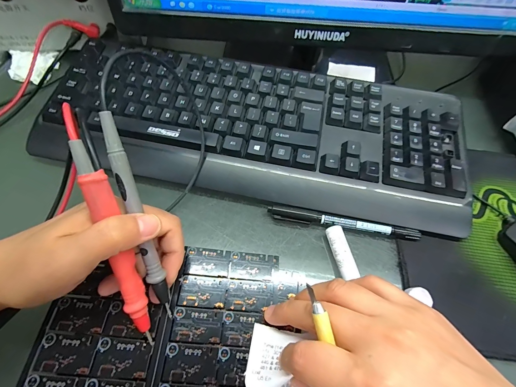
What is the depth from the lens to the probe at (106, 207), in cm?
16.4
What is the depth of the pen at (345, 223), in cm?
24.9
